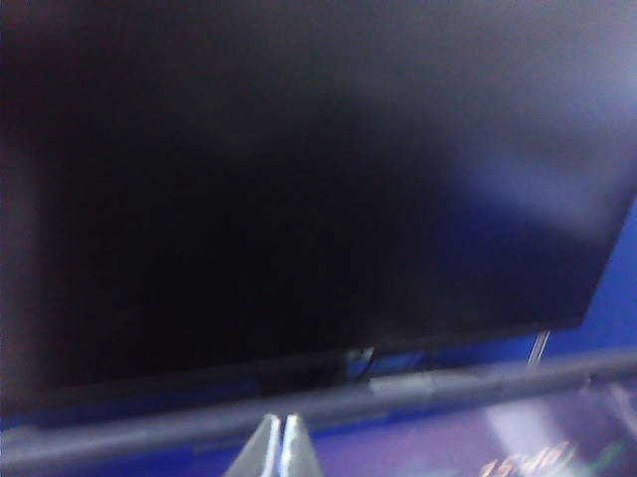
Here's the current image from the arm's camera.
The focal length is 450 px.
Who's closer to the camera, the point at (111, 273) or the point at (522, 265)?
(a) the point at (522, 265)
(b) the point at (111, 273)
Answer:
(b)
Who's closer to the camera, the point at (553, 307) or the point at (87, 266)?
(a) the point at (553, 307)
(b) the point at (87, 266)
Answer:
(b)
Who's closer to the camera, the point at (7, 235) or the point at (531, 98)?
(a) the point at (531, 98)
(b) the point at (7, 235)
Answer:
(b)
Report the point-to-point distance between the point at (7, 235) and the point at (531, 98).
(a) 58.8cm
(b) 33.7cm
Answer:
(b)
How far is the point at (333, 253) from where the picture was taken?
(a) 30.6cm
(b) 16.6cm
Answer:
(a)
